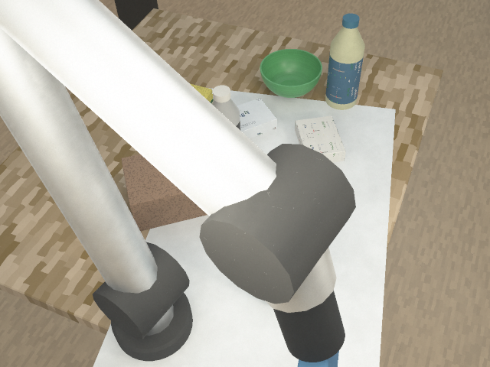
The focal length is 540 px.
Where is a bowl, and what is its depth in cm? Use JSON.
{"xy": [291, 72], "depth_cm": 116.9}
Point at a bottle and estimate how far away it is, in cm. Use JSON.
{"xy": [345, 65], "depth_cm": 101.8}
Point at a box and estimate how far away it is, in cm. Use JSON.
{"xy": [321, 137], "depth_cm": 101.3}
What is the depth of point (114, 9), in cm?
296.1
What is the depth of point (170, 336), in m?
0.754
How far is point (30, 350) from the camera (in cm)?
167.8
